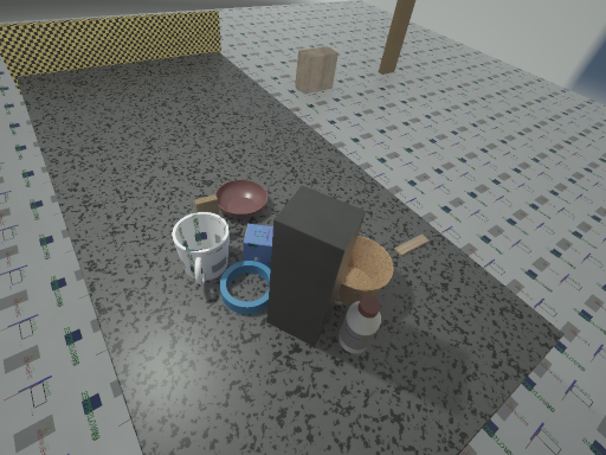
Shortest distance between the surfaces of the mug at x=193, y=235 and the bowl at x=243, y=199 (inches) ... 2.6
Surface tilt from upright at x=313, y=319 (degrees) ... 0
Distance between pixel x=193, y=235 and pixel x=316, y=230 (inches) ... 12.8
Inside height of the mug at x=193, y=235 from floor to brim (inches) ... 3.4
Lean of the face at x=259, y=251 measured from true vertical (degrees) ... 0
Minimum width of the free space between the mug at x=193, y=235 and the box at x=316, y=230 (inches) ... 4.5
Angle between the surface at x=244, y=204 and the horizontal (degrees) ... 0
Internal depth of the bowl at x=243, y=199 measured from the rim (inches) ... 1.2
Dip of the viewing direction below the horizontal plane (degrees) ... 46
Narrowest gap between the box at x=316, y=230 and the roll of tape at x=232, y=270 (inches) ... 0.5
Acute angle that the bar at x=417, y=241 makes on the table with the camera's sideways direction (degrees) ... 33
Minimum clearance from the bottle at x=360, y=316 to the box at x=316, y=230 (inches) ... 1.0
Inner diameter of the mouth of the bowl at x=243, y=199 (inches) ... 4.3
